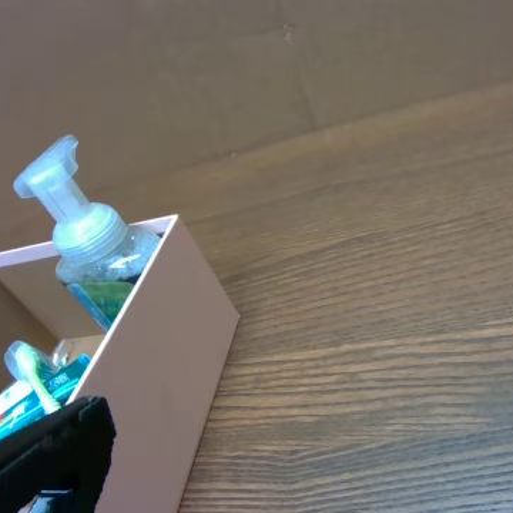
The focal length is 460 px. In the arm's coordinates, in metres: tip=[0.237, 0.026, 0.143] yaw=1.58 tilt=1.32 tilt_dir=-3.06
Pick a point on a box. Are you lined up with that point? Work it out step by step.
Box: at (4, 304)
Where the gripper would land if lowered straight down: below the image
Error right in the image ~ -0.301 m
Error up in the image ~ 0.209 m
Image right, in the arm's axes = (cos(yaw), sin(yaw)) = (cos(1.58), sin(1.58)) = (-0.009, 1.000)
Image up, in the arm's axes = (-sin(yaw), cos(yaw)) = (-1.000, -0.009)
Move = error right * image right + error up * image up = -0.301 * (-0.009, 1.000) + 0.209 * (-1.000, -0.009) = (-0.206, -0.303) m
Goal = tip + move = (0.237, 0.026) + (-0.206, -0.303) = (0.031, -0.277) m
Length of the move = sqrt((-0.206)**2 + (-0.303)**2) = 0.366 m
Lined up (within 0.02 m)? 0.366 >= 0.02, so no
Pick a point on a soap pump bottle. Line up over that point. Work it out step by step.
Soap pump bottle: at (106, 248)
Where the gripper would land if lowered straight down: below the image
Error right in the image ~ -0.157 m
Error up in the image ~ 0.171 m
Image right, in the arm's axes = (cos(yaw), sin(yaw)) = (cos(1.58), sin(1.58)) = (-0.009, 1.000)
Image up, in the arm's axes = (-sin(yaw), cos(yaw)) = (-1.000, -0.009)
Move = error right * image right + error up * image up = -0.157 * (-0.009, 1.000) + 0.171 * (-1.000, -0.009) = (-0.170, -0.159) m
Goal = tip + move = (0.237, 0.026) + (-0.170, -0.159) = (0.067, -0.133) m
Length of the move = sqrt((-0.170)**2 + (-0.159)**2) = 0.233 m
Lined up before the move (within 0.02 m)? 0.233 >= 0.02, so no
